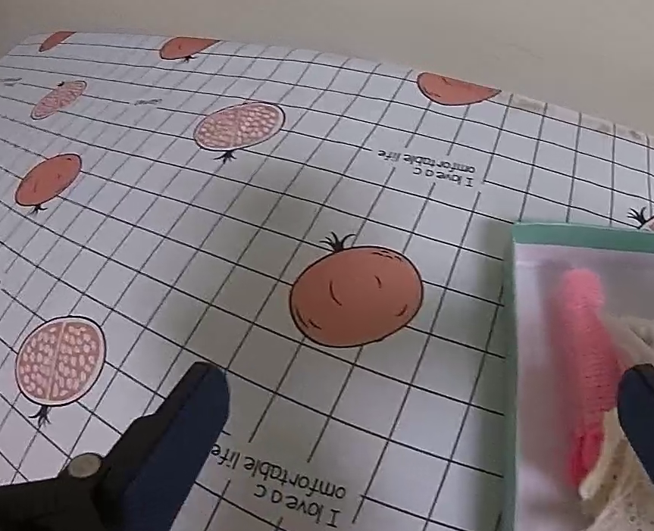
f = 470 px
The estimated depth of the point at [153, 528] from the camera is 73 millimeters.
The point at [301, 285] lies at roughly 257 millimeters from the camera.
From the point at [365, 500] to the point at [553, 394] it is 101 millimeters.
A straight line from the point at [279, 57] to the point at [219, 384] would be 369 millimeters long.
